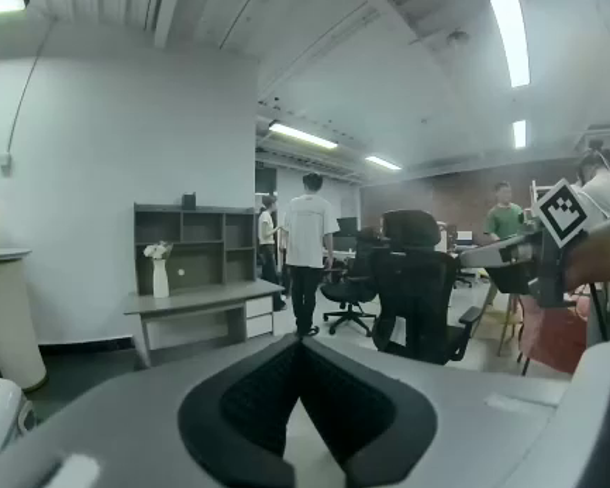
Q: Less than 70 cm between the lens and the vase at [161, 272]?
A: no
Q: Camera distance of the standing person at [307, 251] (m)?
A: Roughly 2.126 m from the viewpoint.
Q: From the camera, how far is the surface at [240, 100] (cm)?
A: Depth: 180.0 cm.
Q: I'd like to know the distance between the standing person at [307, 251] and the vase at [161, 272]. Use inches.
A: Roughly 52.2 in in a straight line.
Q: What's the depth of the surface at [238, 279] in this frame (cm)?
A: The surface at [238, 279] sits about 180.5 cm away.
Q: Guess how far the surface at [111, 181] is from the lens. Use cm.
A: Close to 118.7 cm.
